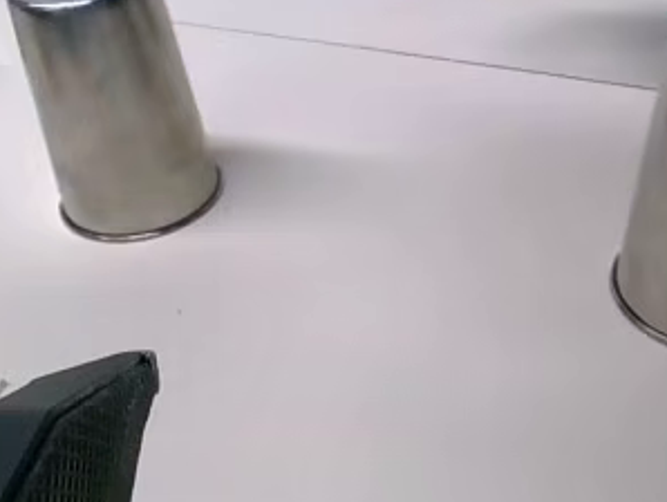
**Question:** As seen in the photo, which lies farther from the camera: the spot at x=665, y=344 or the spot at x=72, y=225?
**Answer:** the spot at x=72, y=225

**Question:** Which is further off, the spot at x=592, y=379 or the spot at x=74, y=456?
**Answer:** the spot at x=592, y=379

**Question:** Estimate how far from the lens the spot at x=323, y=169 is. Report lengths in centimetres. A rough figure will do. Say it as you would aloud.
**Answer:** thirty-two centimetres

**Question:** Work out how far the spot at x=665, y=344 is from the spot at x=74, y=456. Report lengths in centimetres. A rough figure will do. Say it as you would aloud.
**Answer:** nineteen centimetres

**Question:** The spot at x=231, y=160 is how far from the camera? Report lengths in centimetres. A rough figure will do. Say it as you would aloud.
**Answer:** thirty-three centimetres

**Question:** Let me know whether the spot at x=27, y=193 is farther from the camera than 17 centimetres. True or false?
**Answer:** true

